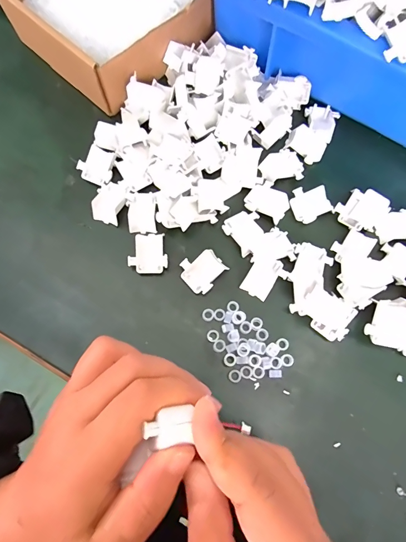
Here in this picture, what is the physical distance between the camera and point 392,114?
29.3 cm

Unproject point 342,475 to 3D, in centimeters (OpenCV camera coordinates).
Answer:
(9.4, 13.7, 23.0)

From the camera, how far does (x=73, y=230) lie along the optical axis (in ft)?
0.918

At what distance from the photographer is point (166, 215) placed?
0.273 metres

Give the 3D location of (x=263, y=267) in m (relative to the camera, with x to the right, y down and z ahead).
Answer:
(0.047, -0.003, 0.266)

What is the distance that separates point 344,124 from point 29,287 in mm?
301

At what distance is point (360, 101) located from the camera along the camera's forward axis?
0.298 m

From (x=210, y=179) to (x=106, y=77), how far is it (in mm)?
114

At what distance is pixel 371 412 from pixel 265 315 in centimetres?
10.0

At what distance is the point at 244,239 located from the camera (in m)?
0.272

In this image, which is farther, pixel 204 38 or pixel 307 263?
pixel 204 38

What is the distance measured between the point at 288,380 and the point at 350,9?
257mm

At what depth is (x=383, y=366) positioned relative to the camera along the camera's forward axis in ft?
0.829

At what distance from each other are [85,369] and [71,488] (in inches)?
2.15

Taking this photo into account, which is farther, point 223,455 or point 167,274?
point 167,274

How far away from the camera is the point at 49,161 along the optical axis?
0.961 ft

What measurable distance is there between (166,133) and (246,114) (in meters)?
0.067

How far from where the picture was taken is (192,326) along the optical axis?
0.846ft

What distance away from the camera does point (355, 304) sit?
257 mm

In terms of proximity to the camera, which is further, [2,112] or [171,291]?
[2,112]

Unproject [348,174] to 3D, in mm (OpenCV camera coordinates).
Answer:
(125, -83, 297)

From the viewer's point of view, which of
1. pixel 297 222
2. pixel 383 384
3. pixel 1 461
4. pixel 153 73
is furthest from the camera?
pixel 153 73

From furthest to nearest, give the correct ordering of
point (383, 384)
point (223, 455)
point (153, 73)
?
point (153, 73) → point (383, 384) → point (223, 455)
